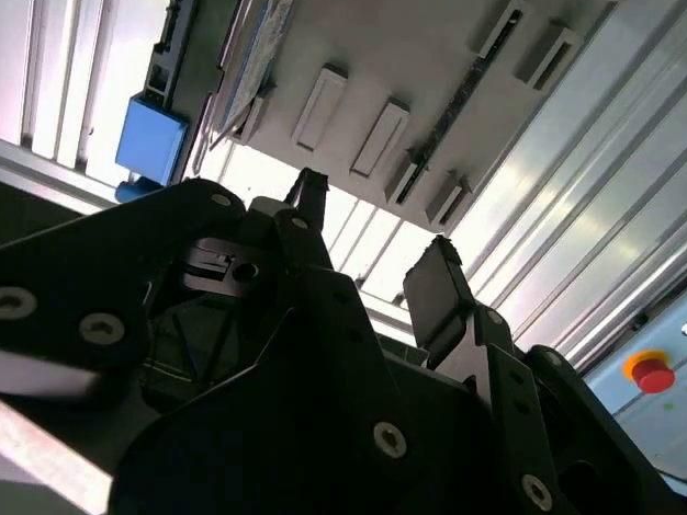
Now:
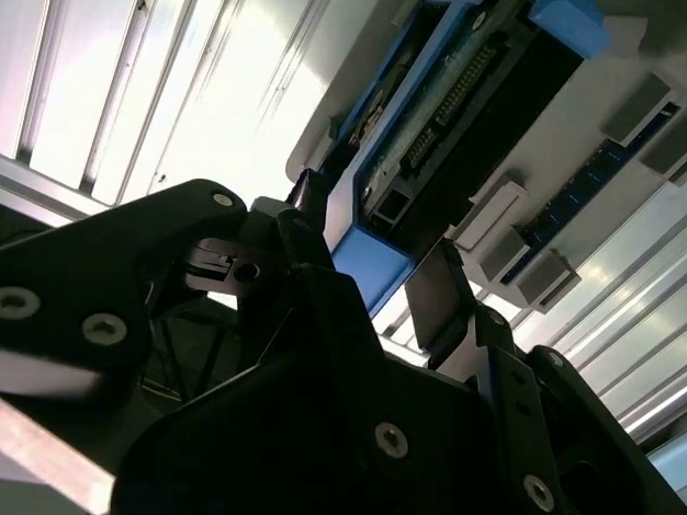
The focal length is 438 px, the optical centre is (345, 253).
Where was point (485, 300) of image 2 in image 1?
[401, 229]
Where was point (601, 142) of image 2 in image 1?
[474, 61]
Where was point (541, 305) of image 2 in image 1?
[441, 224]
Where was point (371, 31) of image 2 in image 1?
out of view
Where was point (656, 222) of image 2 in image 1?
[549, 139]
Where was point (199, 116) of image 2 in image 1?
[110, 69]
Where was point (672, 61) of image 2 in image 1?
out of view
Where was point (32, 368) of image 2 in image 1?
on the gripper
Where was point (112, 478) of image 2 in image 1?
on the gripper
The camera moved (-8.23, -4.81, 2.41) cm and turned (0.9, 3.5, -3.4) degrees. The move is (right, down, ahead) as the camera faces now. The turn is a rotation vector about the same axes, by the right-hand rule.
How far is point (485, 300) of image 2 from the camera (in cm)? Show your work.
Match in image 1: (401, 229)
Lens distortion: small
Corrected for the turn = (401, 229) rotated by (-0.9, -3.5, 3.4) degrees = (375, 239)
Shift in x = 375 - 485 = -110 px
Pixels from centre = 375 - 345 = 30 px
Depth = (focal length × move right - pixels from centre × move ahead) / shift = (438 × (-8.23) - 30 × 2.41) / (-110) = (-3604.74 - 72.3) / (-110) = -3677.04 / (-110) = 33.4 cm
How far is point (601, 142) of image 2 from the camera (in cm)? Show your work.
Match in image 1: (474, 61)
Lens distortion: small
Corrected for the turn = (474, 61) rotated by (-0.9, -3.5, 3.4) degrees = (455, 79)
Shift in x = 455 - 601 = -146 px
Pixels from centre = 455 - 345 = 110 px
Depth = (focal length × move right - pixels from centre × move ahead) / shift = (438 × (-8.23) - 110 × 2.41) / (-146) = (-3604.74 - 265.1) / (-146) = -3869.84 / (-146) = 26.5 cm
